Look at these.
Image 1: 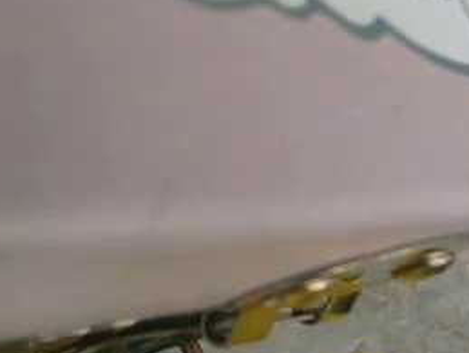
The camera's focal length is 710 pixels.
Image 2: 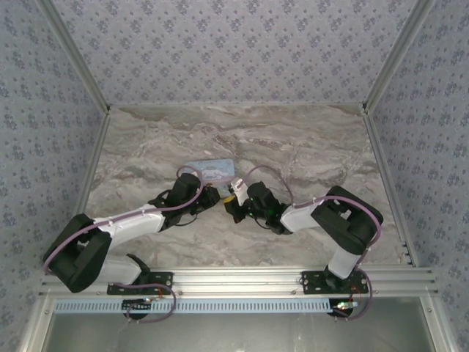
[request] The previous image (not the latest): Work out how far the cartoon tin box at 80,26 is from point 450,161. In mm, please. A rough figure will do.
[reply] Roughly 32 mm
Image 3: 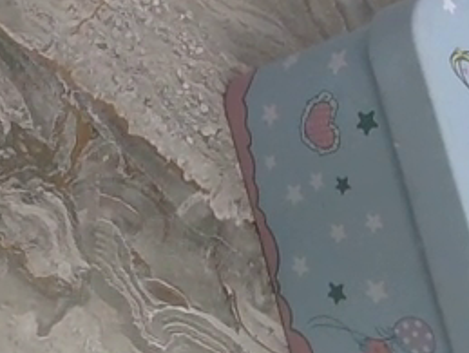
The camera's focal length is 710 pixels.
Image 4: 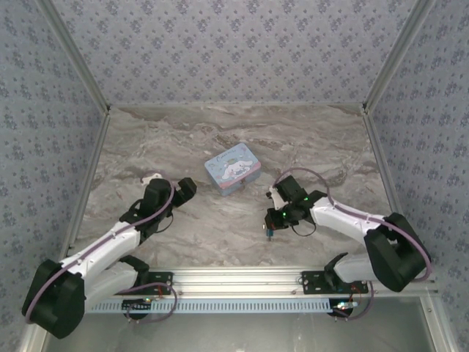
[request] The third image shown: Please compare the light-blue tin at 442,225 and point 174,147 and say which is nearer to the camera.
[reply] The light-blue tin at 442,225
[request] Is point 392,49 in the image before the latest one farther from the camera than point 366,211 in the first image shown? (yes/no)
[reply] Yes
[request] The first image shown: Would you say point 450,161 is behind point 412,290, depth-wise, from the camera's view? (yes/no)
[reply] No
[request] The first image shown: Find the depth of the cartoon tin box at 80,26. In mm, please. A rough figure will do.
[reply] Roughly 40 mm
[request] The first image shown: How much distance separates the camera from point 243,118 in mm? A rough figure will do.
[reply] Roughly 46 mm
